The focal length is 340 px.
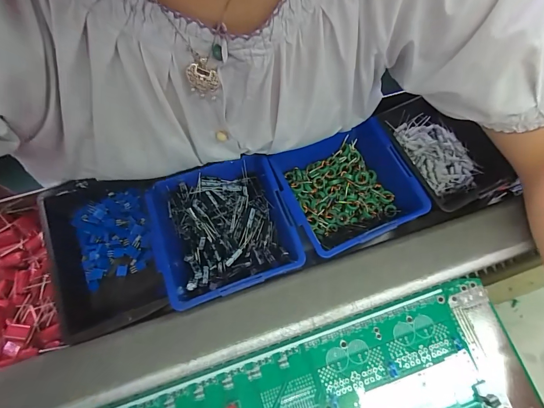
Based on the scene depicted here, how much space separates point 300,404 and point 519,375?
0.598 ft

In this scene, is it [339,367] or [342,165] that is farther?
[342,165]

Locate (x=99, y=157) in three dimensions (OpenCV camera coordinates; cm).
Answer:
(-13.5, -3.7, 27.2)

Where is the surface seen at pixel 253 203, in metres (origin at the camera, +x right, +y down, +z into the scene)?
(-0.018, -0.001, 0.344)

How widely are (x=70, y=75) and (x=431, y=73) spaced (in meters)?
0.242

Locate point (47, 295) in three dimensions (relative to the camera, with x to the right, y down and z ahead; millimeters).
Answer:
(-208, 85, 325)

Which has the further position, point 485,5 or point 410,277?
point 410,277

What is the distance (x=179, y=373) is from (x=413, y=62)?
0.975ft

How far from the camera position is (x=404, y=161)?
31.8 cm

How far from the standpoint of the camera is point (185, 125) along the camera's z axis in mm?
259

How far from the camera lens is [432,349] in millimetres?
273

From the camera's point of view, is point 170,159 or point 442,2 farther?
point 170,159

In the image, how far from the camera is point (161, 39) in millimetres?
207

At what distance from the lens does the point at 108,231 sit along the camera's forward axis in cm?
34.7

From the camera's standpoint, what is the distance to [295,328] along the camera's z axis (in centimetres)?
27.5

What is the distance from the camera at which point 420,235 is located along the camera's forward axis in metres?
0.299

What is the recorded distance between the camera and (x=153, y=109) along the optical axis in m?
0.239

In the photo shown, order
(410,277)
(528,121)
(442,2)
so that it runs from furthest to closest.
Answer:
(410,277)
(528,121)
(442,2)

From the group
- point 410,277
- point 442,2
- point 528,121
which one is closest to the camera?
point 442,2

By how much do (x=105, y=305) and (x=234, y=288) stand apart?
0.136 meters

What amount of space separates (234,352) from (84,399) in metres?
0.114

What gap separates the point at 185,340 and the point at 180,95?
18.7 centimetres

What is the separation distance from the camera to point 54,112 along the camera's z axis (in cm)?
21.9
